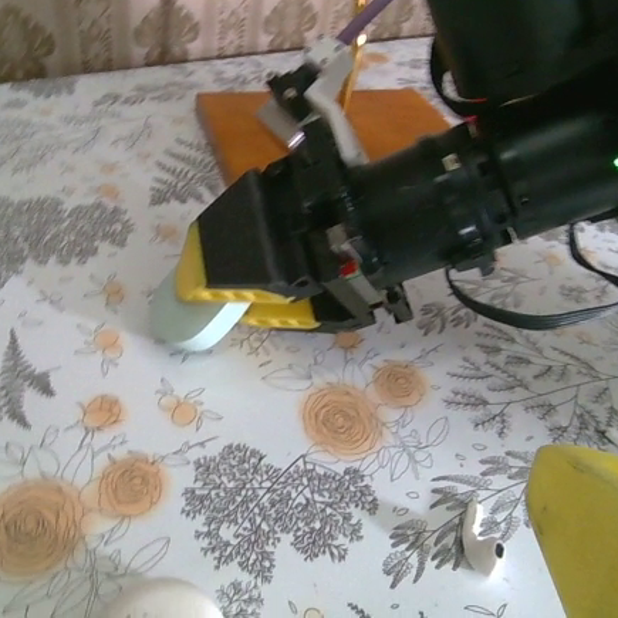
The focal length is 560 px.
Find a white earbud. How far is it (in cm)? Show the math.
Position in the image: (479, 553)
Opposite edges: (465, 517), (495, 569)
Apparent span = sqrt((495 - 465)^2 + (569 - 517)^2) = 60 px
True span ≈ 2.4 cm
Distance = focal length * true span / apparent span = 560 * 2.4 / 60 = 22.4 cm
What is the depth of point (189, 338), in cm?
27.4
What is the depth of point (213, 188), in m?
0.401
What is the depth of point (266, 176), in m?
0.254
